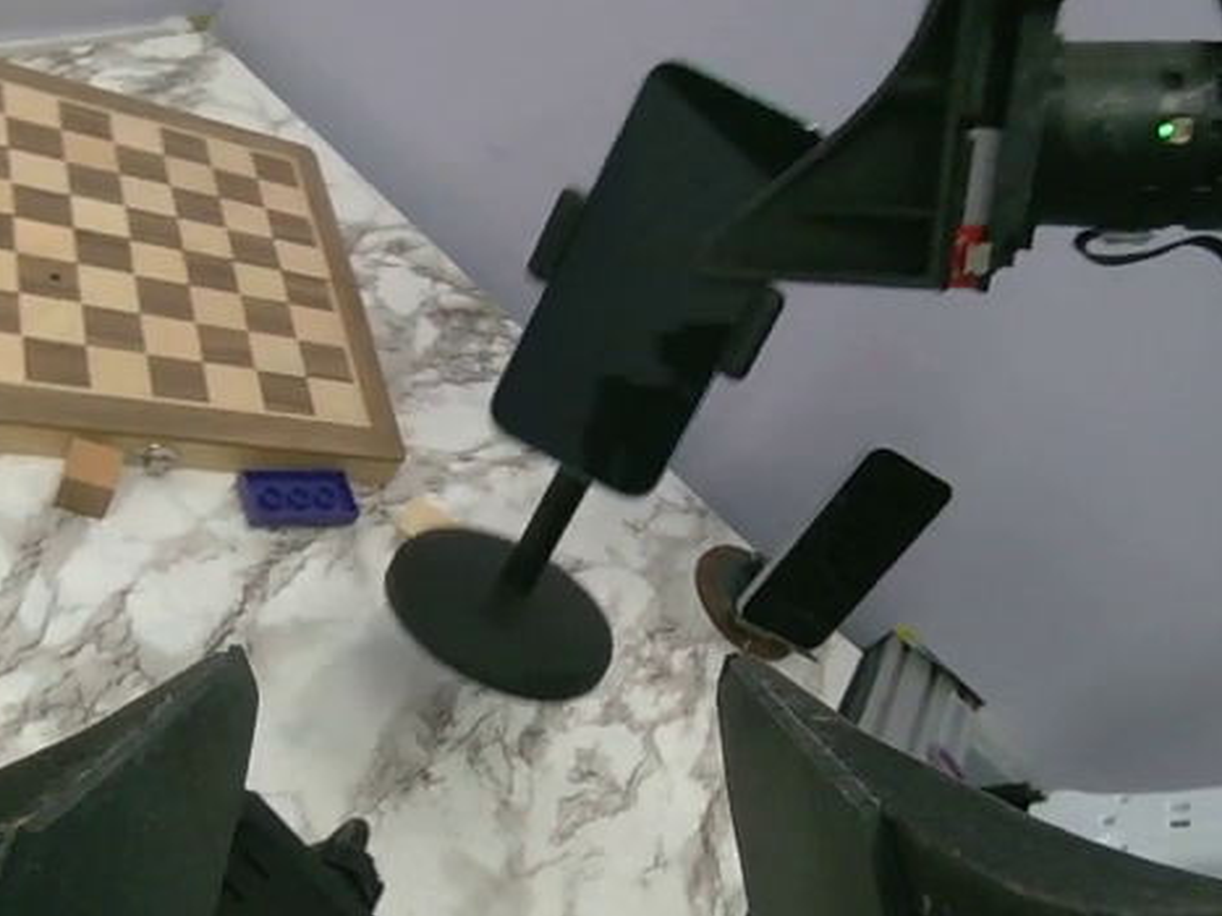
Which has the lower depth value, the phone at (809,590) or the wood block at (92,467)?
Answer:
the wood block
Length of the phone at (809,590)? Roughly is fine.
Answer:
144 millimeters
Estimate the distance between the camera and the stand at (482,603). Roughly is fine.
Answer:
458 millimeters
